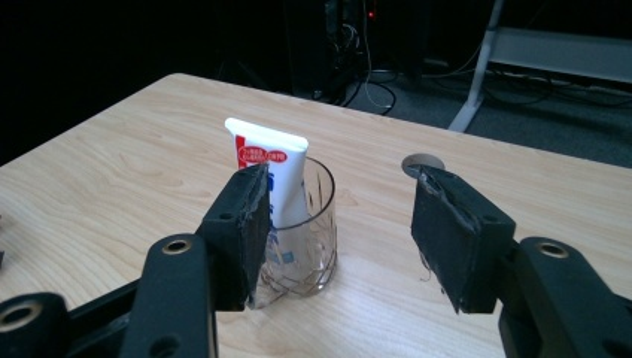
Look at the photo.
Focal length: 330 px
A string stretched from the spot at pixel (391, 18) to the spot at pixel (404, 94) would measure 38.6 cm.
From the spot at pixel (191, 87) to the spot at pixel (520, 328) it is 64.0 cm.
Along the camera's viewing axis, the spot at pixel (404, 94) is 175.0 cm out.
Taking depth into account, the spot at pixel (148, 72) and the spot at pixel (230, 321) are 103.3 cm apart.
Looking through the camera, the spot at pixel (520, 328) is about 6.5 cm away.
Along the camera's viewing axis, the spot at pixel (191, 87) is 60.7 cm out.
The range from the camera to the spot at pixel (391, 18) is 159.7 cm.
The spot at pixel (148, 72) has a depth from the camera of 105.8 cm.
